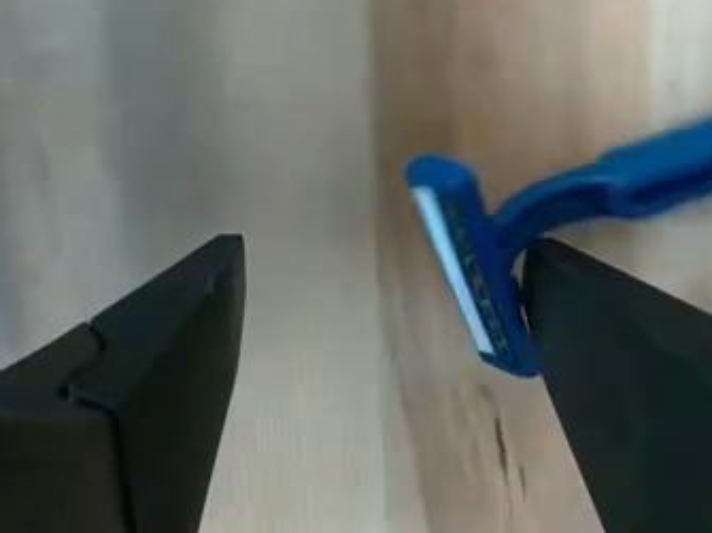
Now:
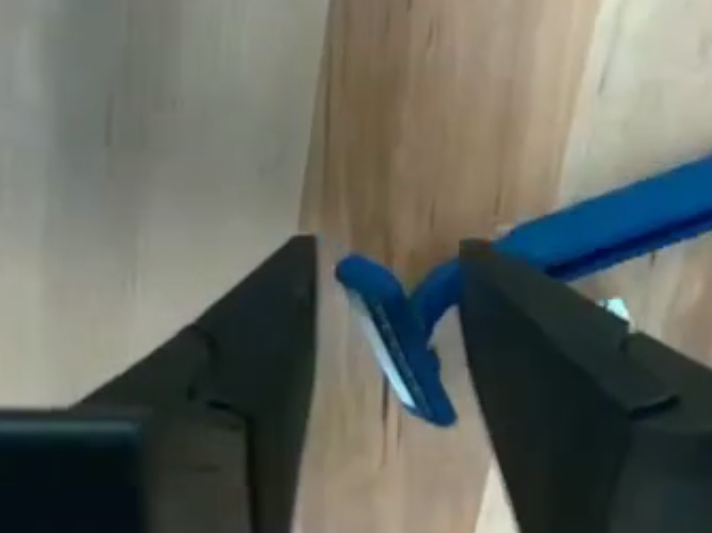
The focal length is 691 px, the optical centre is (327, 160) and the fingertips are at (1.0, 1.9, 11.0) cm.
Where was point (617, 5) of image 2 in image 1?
[669, 0]
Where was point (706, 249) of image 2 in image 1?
out of view
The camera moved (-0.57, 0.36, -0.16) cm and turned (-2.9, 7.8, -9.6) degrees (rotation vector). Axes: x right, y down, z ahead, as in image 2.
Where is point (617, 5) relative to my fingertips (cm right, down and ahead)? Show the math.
In image 1: (669, 0)
Lens distortion: small
Corrected for the turn = (669, 0) rotated by (2.9, -7.8, 9.6) degrees = (585, 22)
Parallax in x = 585 − 617 = -32 px
Pixels from centre = 585 − 327 = 258 px
Depth = (focal length × move right − pixels from centre × move ahead) / parallax = (691 × (-0.57) − 258 × (-0.16)) / (-32) = (-393.87 − (-41.28)) / (-32) = -352.59 / (-32) = 11.0 cm
Right of the camera = (x − centre x) × depth / focal length = (617 − 327) × 11.0 / 691 = 4.6 cm
Down from the camera = (y − centre y) × depth / focal length = (5 − 160) × 11.0 / 691 = -2.5 cm
From the fingertips = (right, down, depth) − fingertips = (4.6, -2.5, 11.0) − (1.0, 1.9, 11.0) = (3.6, -4.4, 0.0) cm
Between the fingers? no
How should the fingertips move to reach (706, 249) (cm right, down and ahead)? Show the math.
In image 1: out of view, so can't triangulate
Estimated depth ≈ 12.1 cm
Right of the camera = (x − centre x) × depth / focal length = (706 − 327) × 12.1 / 691 = 6.6 cm
Down from the camera = (y − centre y) × depth / focal length = (249 − 160) × 12.1 / 691 = 1.6 cm
From the fingertips = (right, down, depth) − fingertips = (6.6, 1.6, 12.1) − (1.0, 1.9, 11.0) = (5.6, -0.3, 1.1) cm
Between the fingers? no
